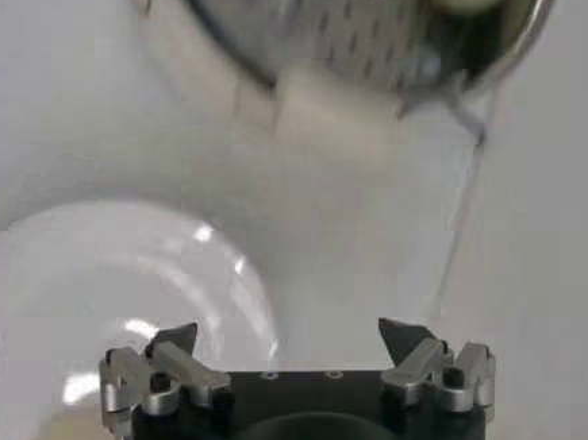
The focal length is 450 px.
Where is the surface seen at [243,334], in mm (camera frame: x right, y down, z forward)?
(-51, 114, 443)

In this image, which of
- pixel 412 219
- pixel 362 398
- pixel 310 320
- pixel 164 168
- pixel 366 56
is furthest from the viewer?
pixel 412 219

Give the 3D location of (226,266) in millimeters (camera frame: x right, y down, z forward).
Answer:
(-66, 45, 426)

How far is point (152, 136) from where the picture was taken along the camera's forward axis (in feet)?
1.341

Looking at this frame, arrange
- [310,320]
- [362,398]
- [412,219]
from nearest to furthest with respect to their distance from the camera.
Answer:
1. [362,398]
2. [310,320]
3. [412,219]

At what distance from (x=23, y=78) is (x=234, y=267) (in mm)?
245

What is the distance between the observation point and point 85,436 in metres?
0.383

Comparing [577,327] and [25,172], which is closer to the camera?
[25,172]

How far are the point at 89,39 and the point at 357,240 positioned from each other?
0.339 metres

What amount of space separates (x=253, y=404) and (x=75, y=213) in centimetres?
28.0

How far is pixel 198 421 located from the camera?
0.451 feet

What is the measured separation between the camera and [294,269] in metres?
0.480

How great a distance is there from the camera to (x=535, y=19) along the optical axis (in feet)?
1.094

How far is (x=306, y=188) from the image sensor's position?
485mm

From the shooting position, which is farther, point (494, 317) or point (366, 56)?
point (494, 317)

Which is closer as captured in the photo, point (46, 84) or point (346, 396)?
point (346, 396)

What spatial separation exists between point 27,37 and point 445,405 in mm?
407

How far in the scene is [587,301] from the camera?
1.467 feet

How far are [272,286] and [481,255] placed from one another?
0.884 ft

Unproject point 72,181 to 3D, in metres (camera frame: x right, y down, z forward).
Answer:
(-0.193, -0.033, 0.377)

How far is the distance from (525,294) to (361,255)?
18.1 cm

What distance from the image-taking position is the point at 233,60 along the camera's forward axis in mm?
284

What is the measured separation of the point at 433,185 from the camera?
567 mm
